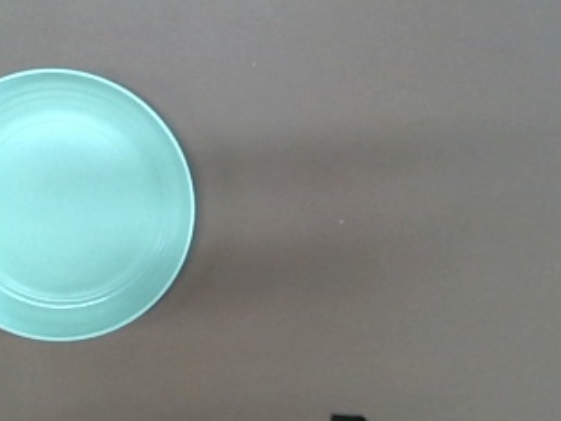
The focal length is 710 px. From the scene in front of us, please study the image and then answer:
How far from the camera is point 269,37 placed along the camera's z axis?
1.645 ft

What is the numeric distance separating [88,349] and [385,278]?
23.4 cm

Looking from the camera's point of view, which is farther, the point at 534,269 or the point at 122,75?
the point at 534,269

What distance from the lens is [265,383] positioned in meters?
0.558

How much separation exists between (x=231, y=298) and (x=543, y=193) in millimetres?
244

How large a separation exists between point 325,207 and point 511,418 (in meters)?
0.226

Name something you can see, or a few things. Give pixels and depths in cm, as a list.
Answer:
- green plate [57,204]: 50.2 cm

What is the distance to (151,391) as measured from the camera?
548 mm

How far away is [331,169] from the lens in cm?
52.8

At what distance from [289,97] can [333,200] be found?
8.4cm

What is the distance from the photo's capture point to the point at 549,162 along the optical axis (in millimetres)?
548

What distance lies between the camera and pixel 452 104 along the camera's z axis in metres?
0.529

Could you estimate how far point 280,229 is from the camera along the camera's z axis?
533mm

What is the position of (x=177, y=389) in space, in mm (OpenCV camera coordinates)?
(-82, 139, 550)

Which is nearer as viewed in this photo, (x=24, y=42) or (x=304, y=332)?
(x=24, y=42)

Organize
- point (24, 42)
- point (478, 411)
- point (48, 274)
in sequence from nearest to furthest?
point (24, 42)
point (48, 274)
point (478, 411)

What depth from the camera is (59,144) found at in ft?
1.619

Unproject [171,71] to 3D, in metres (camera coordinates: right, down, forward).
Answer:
(-0.079, -0.100, 0.497)
